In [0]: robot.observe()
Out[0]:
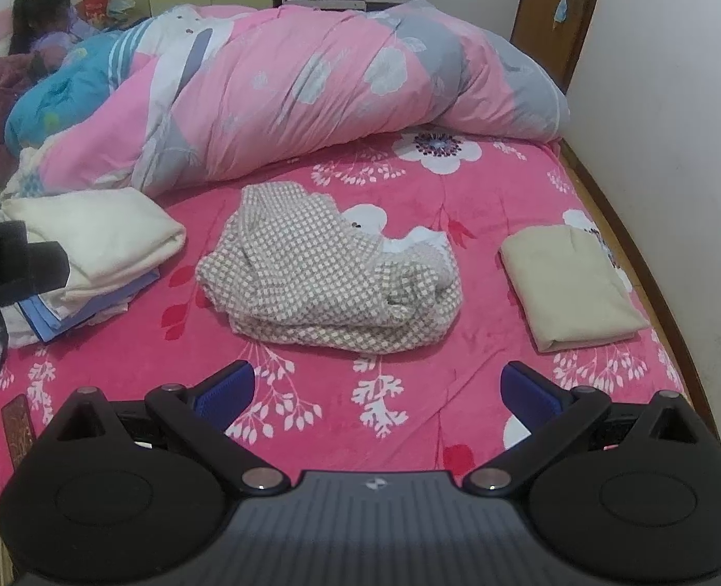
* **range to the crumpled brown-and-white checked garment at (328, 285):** 56.0 cm
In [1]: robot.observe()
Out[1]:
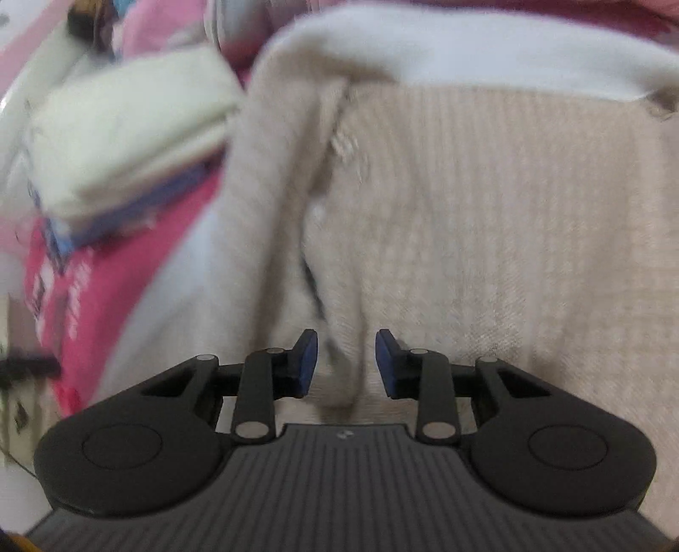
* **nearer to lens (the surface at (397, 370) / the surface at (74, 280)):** the surface at (397, 370)
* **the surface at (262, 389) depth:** 7.3 cm
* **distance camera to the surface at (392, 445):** 5.3 cm
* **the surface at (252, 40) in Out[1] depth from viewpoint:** 28.5 cm
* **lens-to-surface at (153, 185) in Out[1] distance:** 29.2 cm
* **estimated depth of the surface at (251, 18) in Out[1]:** 25.7 cm
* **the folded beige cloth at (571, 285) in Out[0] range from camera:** 64.7 cm
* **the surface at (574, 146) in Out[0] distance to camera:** 173.8 cm
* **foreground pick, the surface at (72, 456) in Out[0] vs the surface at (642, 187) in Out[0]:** the surface at (72, 456) in Out[0]
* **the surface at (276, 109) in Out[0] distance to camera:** 70.7 cm
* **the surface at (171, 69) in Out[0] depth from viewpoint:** 65.9 cm
